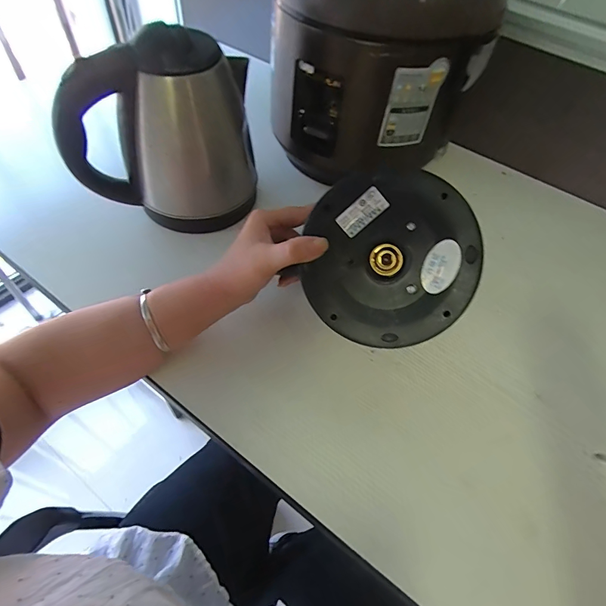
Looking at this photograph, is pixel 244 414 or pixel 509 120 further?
pixel 509 120

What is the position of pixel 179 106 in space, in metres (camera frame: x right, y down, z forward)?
(-0.116, -0.185, 0.363)

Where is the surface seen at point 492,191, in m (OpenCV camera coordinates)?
(0.287, -0.168, 0.585)

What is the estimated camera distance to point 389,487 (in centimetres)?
39.8

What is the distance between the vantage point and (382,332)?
31.3 centimetres

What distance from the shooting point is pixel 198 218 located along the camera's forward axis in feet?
1.54

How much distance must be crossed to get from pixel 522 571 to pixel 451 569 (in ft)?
0.19

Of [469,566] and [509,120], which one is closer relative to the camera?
[469,566]

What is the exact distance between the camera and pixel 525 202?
1.935 feet

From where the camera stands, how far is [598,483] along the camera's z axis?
0.34m

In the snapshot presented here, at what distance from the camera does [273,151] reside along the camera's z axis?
0.62 m

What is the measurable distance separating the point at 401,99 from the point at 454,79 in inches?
2.90

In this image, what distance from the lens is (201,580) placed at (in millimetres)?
465

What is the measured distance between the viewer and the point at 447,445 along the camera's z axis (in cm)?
39.6

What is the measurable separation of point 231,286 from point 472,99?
432 mm

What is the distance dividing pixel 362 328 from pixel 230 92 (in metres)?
0.30

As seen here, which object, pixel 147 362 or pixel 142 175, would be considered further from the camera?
pixel 142 175

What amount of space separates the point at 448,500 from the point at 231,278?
302 millimetres

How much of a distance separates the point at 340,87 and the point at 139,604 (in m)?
0.50

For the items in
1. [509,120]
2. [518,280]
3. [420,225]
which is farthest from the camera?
[509,120]

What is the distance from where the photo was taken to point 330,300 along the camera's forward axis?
319mm

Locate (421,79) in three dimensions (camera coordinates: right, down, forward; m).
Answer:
(0.131, -0.247, 0.428)

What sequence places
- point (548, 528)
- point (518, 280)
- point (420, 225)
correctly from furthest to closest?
point (518, 280) > point (548, 528) > point (420, 225)
